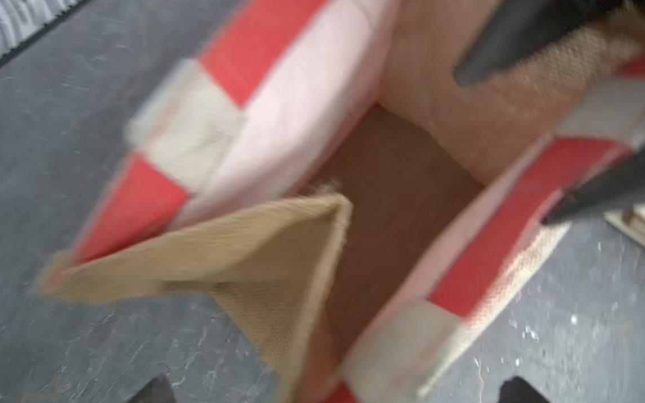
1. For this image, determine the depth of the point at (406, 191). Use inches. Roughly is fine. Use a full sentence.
In this image, the depth of the point at (406, 191) is roughly 14 inches.
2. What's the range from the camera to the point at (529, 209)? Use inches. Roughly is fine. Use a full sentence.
The distance between the lens and the point at (529, 209) is 5 inches.
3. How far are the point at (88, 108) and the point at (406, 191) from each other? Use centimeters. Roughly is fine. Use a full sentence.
Measured in 3D, the distance from the point at (88, 108) to the point at (406, 191) is 34 centimeters.
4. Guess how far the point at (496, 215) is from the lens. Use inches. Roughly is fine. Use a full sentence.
The camera is separated from the point at (496, 215) by 6 inches.
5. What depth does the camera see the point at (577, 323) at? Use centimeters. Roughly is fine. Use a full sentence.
From the viewpoint of this photo, the point at (577, 323) is 33 centimeters away.
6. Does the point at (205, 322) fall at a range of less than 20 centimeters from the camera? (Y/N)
N
